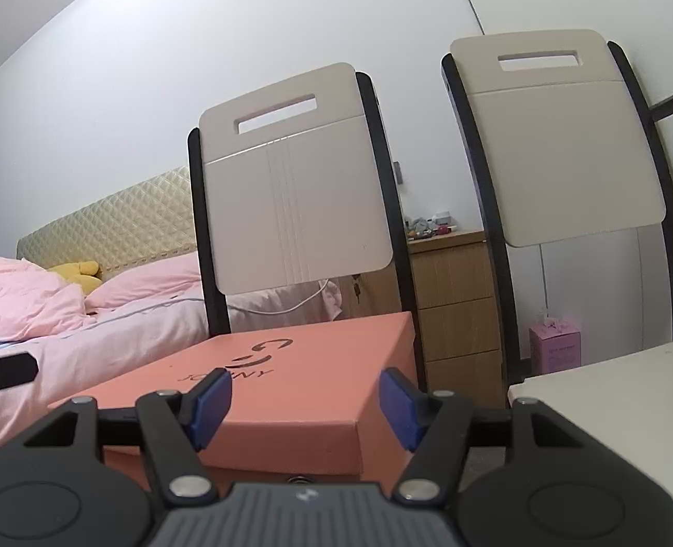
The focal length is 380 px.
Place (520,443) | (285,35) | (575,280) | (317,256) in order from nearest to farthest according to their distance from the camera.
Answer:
1. (520,443)
2. (317,256)
3. (575,280)
4. (285,35)

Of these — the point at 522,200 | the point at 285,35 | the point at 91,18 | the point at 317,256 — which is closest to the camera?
the point at 522,200

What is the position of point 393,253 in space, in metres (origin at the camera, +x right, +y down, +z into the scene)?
(0.079, -0.027, 0.530)

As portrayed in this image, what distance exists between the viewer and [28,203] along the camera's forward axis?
174.1 cm

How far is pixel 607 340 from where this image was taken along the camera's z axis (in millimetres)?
837

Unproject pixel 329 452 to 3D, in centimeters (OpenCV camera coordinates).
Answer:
(-0.2, 8.0, 16.2)

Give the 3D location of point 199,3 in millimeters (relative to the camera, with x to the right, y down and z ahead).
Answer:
(-625, -1314, 1452)

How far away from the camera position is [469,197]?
130.9 cm

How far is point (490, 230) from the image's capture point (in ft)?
1.616

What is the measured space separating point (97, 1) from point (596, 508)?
8.967 ft

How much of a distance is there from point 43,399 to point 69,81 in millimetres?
2198

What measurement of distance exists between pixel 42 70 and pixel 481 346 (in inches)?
110.36

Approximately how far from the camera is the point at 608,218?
1.482 ft

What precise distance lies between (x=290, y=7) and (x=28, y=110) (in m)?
1.792

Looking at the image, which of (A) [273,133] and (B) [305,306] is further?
(B) [305,306]

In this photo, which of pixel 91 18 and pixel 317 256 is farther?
pixel 91 18

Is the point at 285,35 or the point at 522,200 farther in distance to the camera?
the point at 285,35

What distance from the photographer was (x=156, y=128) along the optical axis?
4.996ft

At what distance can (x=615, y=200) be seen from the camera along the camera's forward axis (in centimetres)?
44.8

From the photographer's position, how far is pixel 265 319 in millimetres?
823

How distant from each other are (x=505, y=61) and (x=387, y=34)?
3.331 ft

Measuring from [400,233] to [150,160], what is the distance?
4.685 feet

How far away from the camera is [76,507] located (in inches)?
1.62
